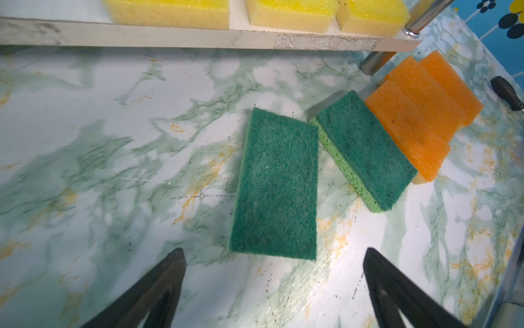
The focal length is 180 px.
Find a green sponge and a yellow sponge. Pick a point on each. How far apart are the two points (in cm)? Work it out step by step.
Green sponge: at (273, 228), depth: about 14.5 cm
Yellow sponge: at (191, 14), depth: about 11.6 cm
Gap across the image: about 14.7 cm
Depth gap = 14.5 - 11.6 = 2.9 cm
Straight-line distance = sqrt(gap across the image^2 + depth gap^2) = sqrt(14.7^2 + 2.9^2) = 15.0 cm
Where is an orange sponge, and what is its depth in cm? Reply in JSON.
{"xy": [435, 64], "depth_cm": 28.8}
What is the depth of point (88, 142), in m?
0.14
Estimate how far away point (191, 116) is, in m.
0.17
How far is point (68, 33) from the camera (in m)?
0.11
